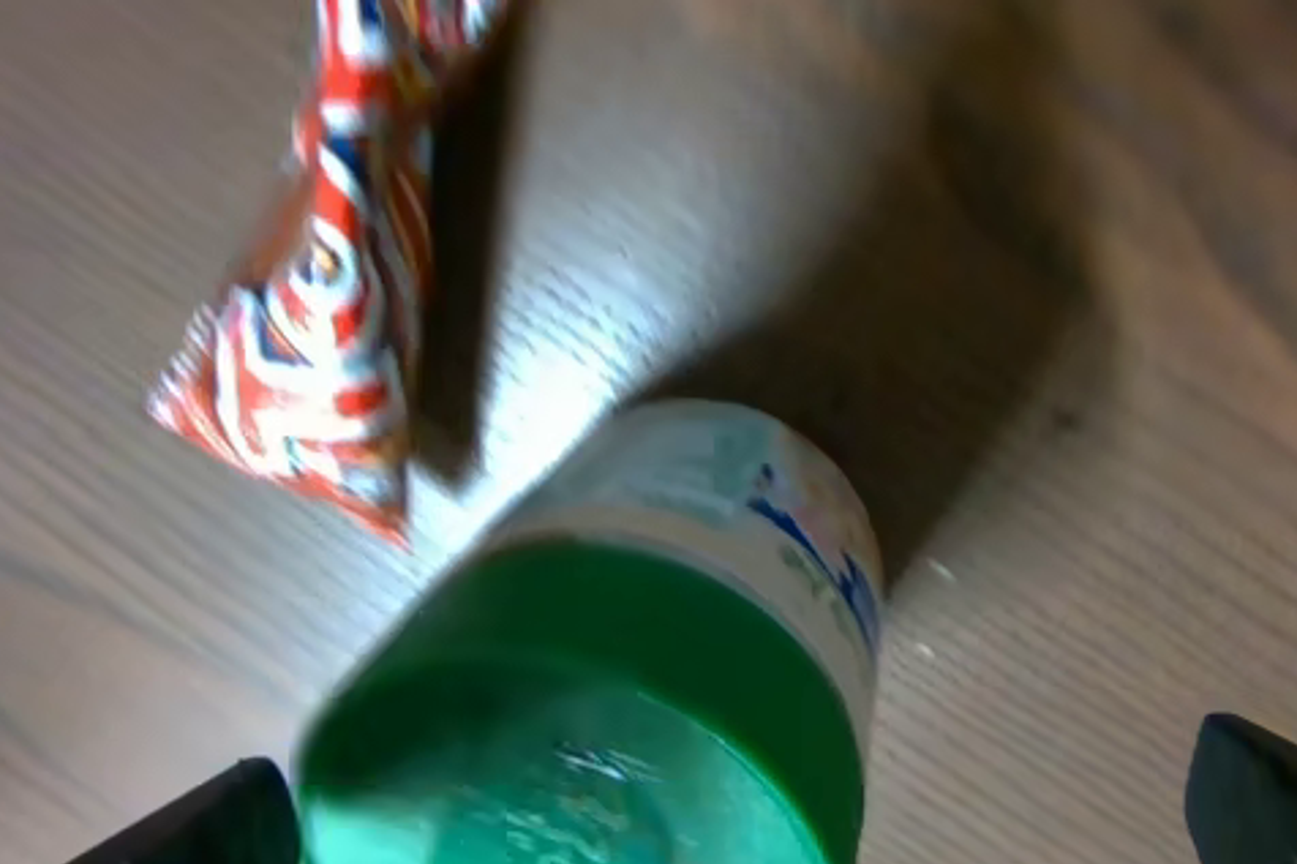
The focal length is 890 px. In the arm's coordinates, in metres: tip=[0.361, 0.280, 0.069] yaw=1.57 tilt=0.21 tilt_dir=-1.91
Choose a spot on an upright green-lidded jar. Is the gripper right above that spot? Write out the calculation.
Upright green-lidded jar: at (584, 731)
Spot straight below the gripper: (715, 811)
Offset right in the image ≈ -0.012 m
Offset up in the image ≈ 0.014 m
Image right, in the arm's axes = (cos(yaw), sin(yaw)) = (cos(1.57), sin(1.57)) = (0.001, 1.000)
Image up, in the arm's axes = (-sin(yaw), cos(yaw)) = (-1.000, 0.001)
Move = offset right × image right + offset up × image up = -0.012 × (0.001, 1.000) + 0.014 × (-1.000, 0.001) = (-0.014, -0.012) m
Target = tip + move = (0.361, 0.280) + (-0.014, -0.012) = (0.347, 0.268) m
Length of the move = √((-0.014)² + (-0.012)²) = 0.018 m
Lined up (within 0.02 m)? 0.018 < 0.02, so yes
